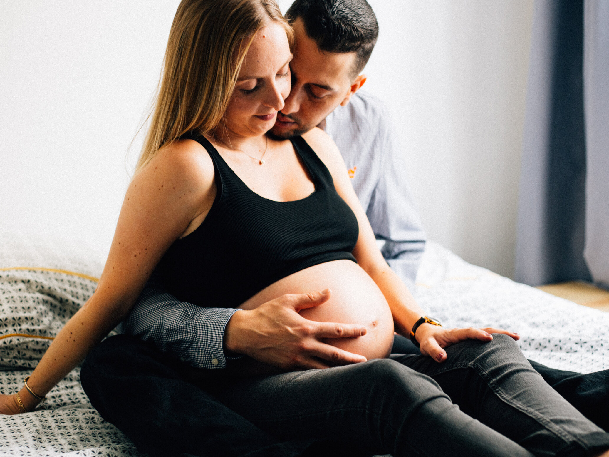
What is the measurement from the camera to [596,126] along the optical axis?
1.93 metres

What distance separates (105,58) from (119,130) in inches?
8.5

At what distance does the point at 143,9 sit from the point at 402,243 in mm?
1073

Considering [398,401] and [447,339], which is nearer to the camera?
[398,401]

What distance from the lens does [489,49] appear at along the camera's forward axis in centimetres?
222

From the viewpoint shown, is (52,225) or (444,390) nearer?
(444,390)

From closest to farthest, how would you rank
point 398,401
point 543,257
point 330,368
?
point 398,401 < point 330,368 < point 543,257

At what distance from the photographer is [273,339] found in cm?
87

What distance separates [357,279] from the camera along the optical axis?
1.03 meters

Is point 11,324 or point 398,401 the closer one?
point 398,401

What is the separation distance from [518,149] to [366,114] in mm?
1059

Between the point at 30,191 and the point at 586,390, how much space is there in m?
1.50

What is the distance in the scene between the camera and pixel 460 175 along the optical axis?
2273 millimetres

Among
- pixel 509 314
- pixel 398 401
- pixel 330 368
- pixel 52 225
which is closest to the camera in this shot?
pixel 398 401

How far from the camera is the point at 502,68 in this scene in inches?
88.8

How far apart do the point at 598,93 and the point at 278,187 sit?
1435mm

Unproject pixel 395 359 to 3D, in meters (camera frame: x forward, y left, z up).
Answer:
(1.06, -0.18, -0.26)

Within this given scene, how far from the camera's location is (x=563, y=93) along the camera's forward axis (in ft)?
7.01

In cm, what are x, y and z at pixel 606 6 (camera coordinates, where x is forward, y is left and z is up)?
(186, -105, 77)

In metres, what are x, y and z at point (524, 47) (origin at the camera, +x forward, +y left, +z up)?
(2.27, -0.93, 0.77)

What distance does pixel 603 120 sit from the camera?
1905 mm

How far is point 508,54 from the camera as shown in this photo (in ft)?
7.40

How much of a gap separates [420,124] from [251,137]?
49.6 inches
